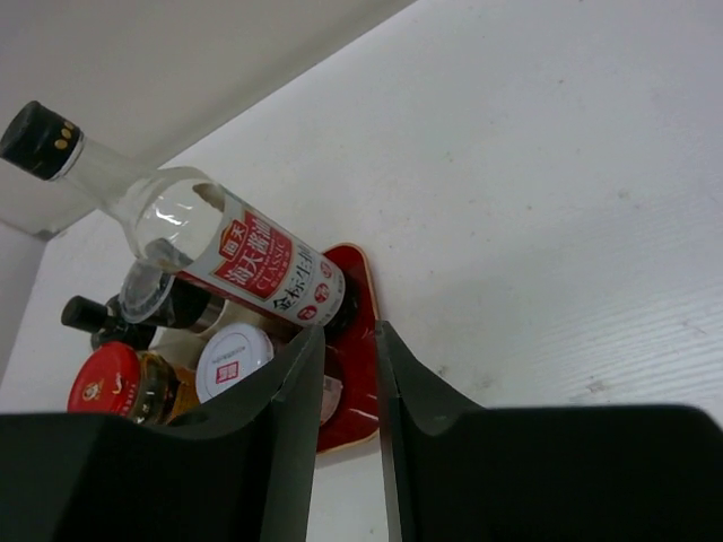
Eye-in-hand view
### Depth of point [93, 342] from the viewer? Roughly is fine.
Maybe 36 centimetres.

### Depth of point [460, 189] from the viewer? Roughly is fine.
Maybe 37 centimetres.

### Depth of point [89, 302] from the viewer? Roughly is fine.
Maybe 34 centimetres.

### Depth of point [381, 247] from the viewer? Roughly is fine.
Maybe 39 centimetres.

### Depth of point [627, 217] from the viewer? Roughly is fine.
Maybe 29 centimetres.

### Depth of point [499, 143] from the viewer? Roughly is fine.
Maybe 37 centimetres.

